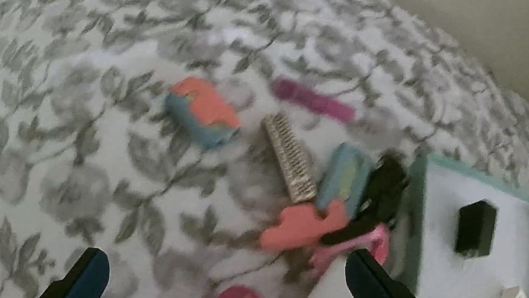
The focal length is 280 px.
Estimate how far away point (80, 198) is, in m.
0.222
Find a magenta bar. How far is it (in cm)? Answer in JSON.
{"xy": [314, 101], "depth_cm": 25.6}
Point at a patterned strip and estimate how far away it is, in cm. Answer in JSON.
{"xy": [289, 163], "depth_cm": 22.5}
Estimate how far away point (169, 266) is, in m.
0.207
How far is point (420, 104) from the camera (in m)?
0.269
